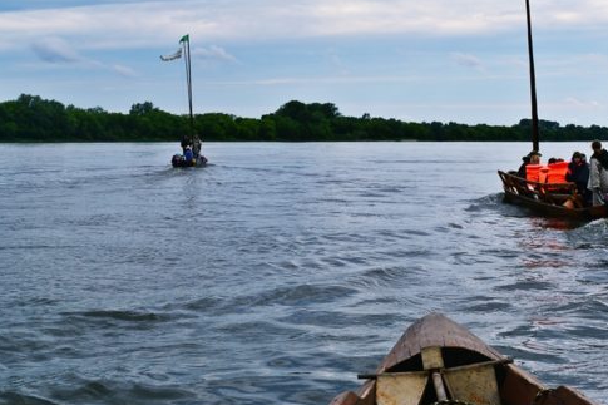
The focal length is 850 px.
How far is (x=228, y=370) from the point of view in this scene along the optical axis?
9676 mm

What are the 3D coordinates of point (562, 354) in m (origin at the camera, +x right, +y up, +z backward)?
(3.20, -1.88, -10.33)

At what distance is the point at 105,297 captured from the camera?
1417cm

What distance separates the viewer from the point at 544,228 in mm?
24722

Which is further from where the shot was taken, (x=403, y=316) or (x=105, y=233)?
(x=105, y=233)

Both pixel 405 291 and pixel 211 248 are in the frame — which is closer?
pixel 405 291

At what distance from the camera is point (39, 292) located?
48.0 ft

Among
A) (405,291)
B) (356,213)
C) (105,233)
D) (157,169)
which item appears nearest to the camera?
(405,291)

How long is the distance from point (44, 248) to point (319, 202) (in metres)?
17.9

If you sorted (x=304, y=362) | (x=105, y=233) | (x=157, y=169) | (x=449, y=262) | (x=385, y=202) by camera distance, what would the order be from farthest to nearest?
(x=157, y=169) > (x=385, y=202) > (x=105, y=233) > (x=449, y=262) > (x=304, y=362)

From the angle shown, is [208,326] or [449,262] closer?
[208,326]

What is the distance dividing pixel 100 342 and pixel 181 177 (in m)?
47.1

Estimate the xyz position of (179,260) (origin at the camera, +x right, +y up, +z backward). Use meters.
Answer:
(-2.70, -1.27, -18.79)

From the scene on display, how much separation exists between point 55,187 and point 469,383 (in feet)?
137

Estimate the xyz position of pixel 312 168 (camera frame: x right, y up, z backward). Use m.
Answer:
(0.81, 2.95, -74.93)

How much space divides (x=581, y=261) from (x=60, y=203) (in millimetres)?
23082

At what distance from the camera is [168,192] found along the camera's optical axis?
4258 cm

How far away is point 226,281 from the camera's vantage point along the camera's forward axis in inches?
629

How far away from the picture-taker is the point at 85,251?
20.1 meters

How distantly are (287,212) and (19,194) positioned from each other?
49.0 feet

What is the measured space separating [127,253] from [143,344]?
9067 millimetres

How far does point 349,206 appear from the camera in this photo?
3505 cm

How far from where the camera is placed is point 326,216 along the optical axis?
99.4 feet
